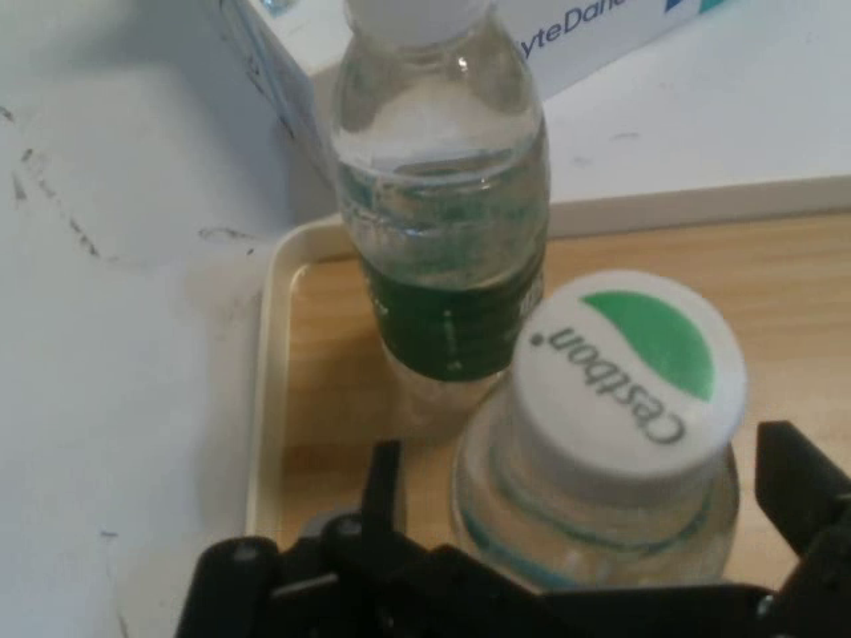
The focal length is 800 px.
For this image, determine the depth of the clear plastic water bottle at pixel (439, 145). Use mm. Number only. 189
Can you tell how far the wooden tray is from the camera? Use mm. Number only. 318
